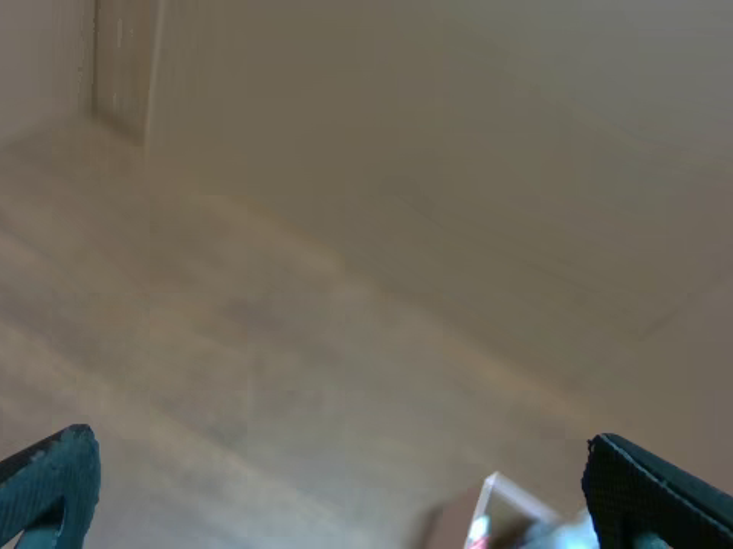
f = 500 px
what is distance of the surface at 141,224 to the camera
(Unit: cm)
69.8 centimeters

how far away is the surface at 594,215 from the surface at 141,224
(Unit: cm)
61.9 centimeters

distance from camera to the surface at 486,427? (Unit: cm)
72.7 centimeters

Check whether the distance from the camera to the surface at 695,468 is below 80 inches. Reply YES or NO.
YES

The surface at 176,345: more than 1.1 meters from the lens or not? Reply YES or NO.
NO

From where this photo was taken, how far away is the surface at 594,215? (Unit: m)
0.648 meters

